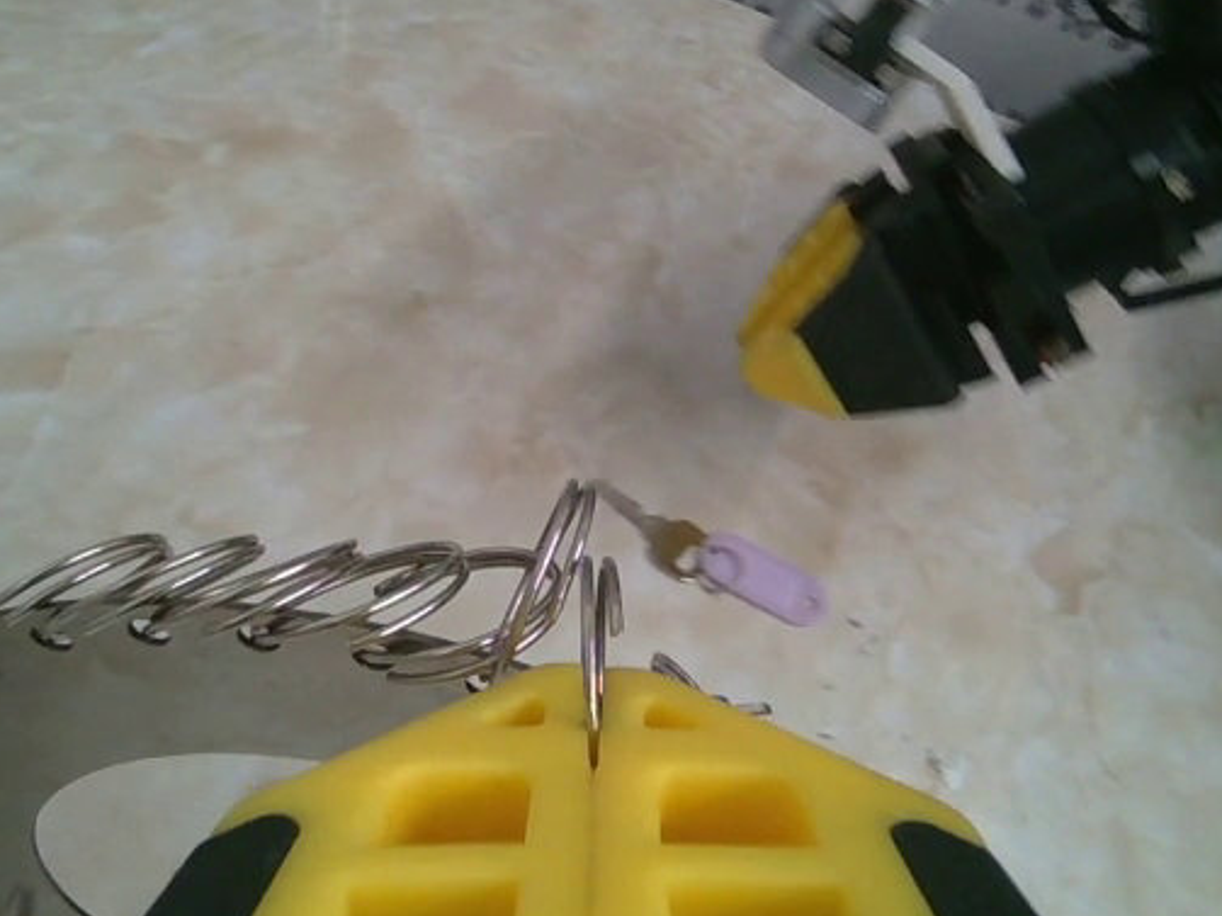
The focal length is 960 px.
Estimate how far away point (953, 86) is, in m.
0.266
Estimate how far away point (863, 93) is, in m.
0.273
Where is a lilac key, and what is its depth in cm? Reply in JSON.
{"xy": [734, 567], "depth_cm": 35.1}
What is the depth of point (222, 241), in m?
0.410
